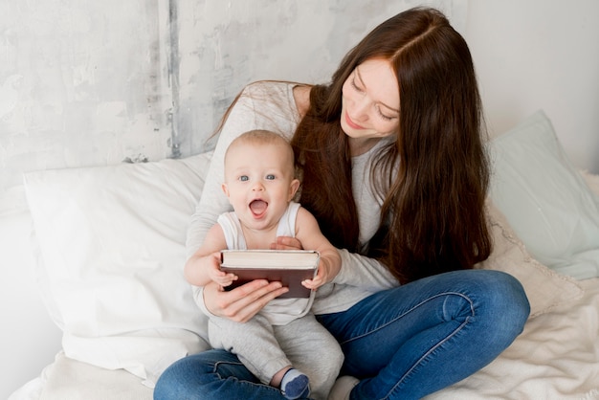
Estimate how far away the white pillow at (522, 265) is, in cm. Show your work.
Edges: (485, 206), (581, 297)
Actual size ~ 36.0 cm
Apparent size = sqrt((581 - 485)**2 + (297 - 206)**2) = 132 px
Focal length ~ 700 px
Distance from the camera = focal length * actual size / apparent size = 700 * 36.0 / 132 = 190.9 cm
